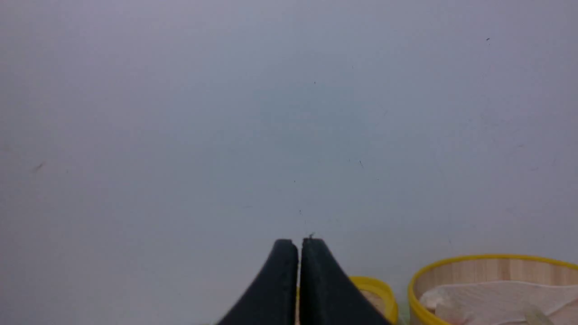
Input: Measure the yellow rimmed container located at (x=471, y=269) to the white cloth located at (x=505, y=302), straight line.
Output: 7.1 cm.
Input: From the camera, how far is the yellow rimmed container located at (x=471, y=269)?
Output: 63.8 cm.
